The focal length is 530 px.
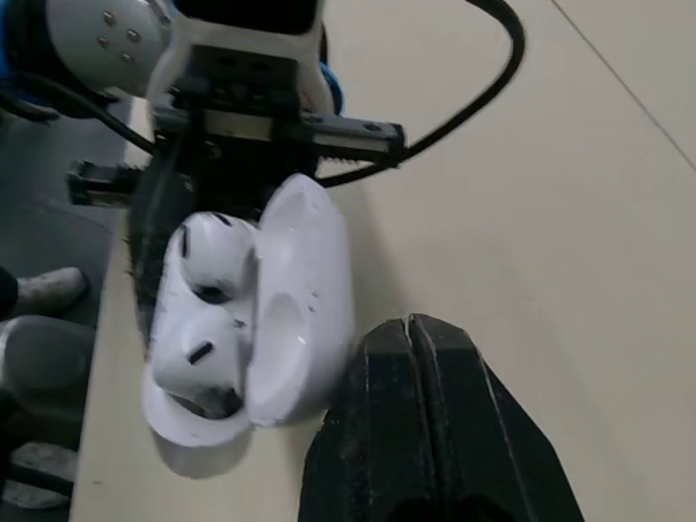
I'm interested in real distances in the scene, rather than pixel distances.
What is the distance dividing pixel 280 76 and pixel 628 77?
34.7 centimetres

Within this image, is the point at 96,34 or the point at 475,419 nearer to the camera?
the point at 475,419

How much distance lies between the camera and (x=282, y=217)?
0.322ft

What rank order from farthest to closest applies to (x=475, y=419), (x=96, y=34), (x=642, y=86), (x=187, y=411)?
(x=642, y=86)
(x=96, y=34)
(x=187, y=411)
(x=475, y=419)

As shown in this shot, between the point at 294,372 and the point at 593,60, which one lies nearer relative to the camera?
the point at 294,372

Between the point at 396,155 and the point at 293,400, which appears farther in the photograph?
the point at 396,155

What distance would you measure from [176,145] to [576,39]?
0.392 m

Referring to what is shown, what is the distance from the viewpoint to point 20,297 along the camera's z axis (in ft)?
3.390

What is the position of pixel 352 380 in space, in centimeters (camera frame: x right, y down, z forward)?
(0.1, 1.6, 7.0)

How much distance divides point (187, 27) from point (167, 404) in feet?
0.358

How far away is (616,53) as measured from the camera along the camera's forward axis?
421 mm

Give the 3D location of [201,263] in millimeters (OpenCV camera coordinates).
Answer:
(-26, 1, 93)

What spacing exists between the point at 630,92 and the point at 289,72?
33.4 cm

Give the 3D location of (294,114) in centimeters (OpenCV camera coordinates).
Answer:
(-1.6, -4.4, 16.1)

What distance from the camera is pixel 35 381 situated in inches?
15.23

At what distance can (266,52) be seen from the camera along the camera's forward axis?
15.7 cm

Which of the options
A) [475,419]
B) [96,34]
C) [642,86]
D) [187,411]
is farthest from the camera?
[642,86]

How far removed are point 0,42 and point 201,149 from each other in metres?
0.171

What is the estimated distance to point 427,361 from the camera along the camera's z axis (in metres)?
0.073

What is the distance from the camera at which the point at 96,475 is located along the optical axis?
23.1cm

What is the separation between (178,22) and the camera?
151 millimetres

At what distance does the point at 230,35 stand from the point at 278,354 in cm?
10.8

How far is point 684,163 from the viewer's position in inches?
13.58
